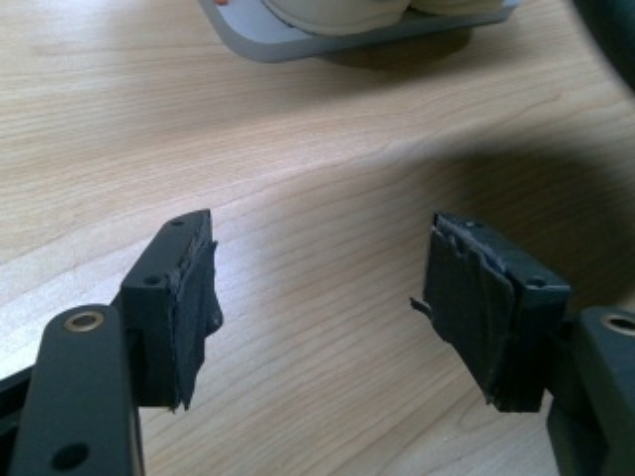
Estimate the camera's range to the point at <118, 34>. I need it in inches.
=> Around 7.9in.
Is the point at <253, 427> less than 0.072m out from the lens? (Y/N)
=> N.
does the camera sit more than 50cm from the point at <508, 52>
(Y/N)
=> N.
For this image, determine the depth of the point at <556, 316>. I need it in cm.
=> Around 7.6cm.
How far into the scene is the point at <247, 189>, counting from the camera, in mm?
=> Around 190mm.
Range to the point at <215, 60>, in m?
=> Around 0.216m.
